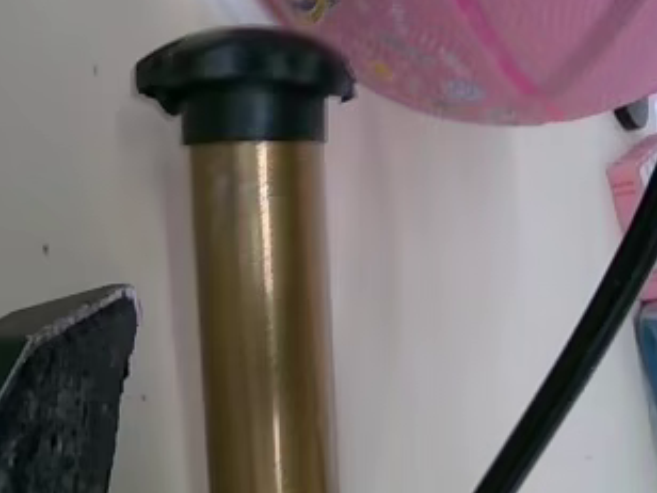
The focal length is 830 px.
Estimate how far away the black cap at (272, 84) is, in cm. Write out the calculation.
Real size ≈ 5.0 cm
Endpoints: (137, 87), (353, 83)
Size in the image = sqrt((353 - 137)^2 + (87 - 83)^2) = 216 px
Depth = focal length * real size / size in the image = 830 * 5.0 / 216 = 19.2 cm
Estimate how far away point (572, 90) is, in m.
0.23
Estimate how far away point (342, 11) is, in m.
0.22
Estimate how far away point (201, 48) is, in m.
0.17
